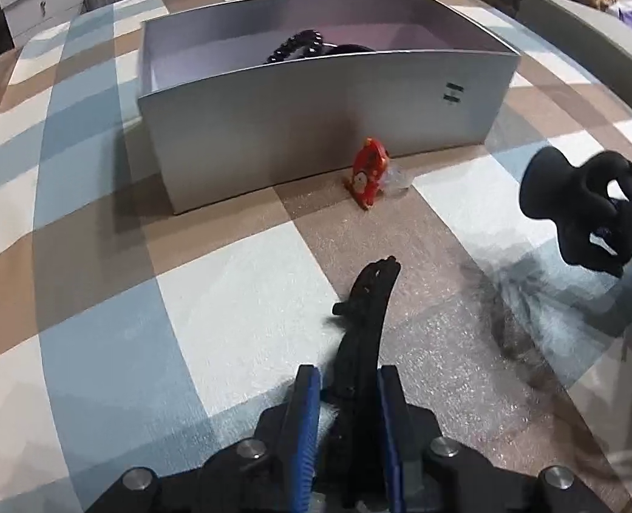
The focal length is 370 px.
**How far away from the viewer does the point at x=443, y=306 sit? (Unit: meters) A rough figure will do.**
0.14 meters.

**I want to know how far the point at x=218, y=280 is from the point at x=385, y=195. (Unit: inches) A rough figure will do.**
3 inches.

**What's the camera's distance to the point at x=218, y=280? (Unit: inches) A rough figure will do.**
6 inches.

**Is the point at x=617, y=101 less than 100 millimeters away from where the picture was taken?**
No.

